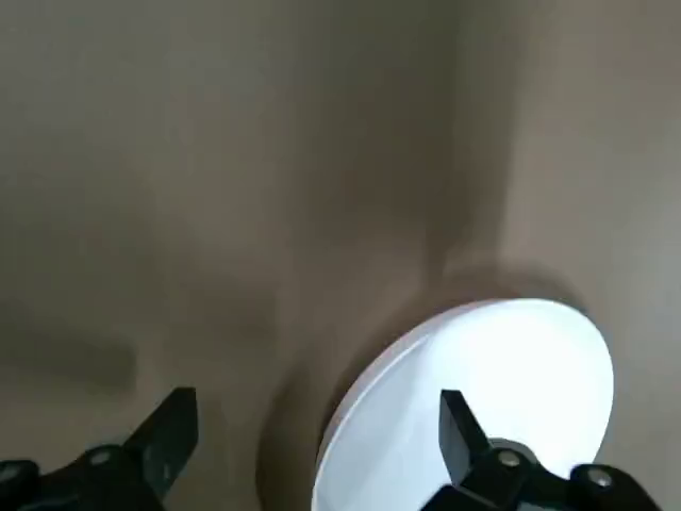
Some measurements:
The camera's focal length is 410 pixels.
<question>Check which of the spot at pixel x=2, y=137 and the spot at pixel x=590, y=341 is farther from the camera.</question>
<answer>spot at pixel x=590, y=341</answer>
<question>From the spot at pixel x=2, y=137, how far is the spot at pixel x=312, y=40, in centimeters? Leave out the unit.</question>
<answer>10.4</answer>
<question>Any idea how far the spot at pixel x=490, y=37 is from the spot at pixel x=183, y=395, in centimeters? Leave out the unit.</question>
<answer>18.3</answer>
